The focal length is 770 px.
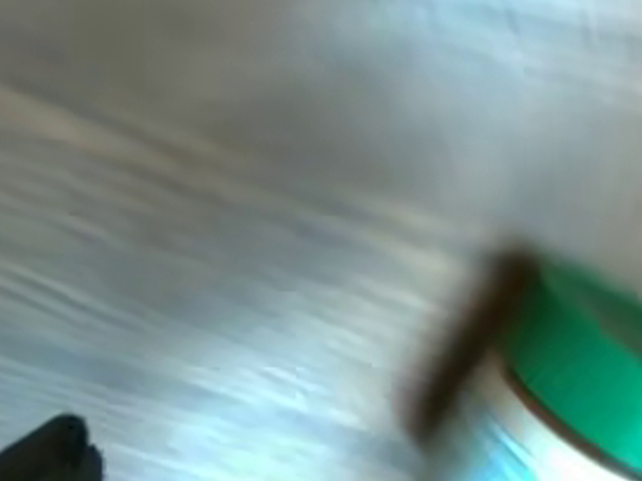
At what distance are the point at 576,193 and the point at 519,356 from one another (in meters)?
0.051

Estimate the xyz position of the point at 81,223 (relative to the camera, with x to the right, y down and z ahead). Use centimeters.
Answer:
(-6.4, -0.5, 21.4)

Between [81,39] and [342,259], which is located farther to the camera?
[342,259]

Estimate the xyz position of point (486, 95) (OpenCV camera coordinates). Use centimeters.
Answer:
(4.5, -3.9, 20.2)

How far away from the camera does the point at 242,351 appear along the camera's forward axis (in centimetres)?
23.0

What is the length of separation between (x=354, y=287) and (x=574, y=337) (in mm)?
65

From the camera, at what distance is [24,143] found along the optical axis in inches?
8.10

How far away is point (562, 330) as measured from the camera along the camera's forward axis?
0.186m

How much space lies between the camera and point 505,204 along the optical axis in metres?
0.214

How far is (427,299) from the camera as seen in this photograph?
224mm

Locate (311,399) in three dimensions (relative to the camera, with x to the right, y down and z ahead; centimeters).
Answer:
(-0.2, 4.7, 23.6)

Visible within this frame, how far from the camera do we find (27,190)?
0.211 meters

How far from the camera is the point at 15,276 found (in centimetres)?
22.0

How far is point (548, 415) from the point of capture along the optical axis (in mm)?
184

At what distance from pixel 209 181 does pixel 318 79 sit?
0.040 metres

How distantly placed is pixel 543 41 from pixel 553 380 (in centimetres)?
8.7

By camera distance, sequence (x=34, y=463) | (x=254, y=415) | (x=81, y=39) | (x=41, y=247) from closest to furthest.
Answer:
(x=34, y=463), (x=81, y=39), (x=41, y=247), (x=254, y=415)

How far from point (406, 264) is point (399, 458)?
66mm

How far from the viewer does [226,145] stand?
207 mm

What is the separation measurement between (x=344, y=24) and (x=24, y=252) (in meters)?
0.107

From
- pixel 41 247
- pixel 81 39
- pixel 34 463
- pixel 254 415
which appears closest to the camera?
pixel 34 463

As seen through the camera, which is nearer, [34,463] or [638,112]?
[34,463]

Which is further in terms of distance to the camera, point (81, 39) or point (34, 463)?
point (81, 39)
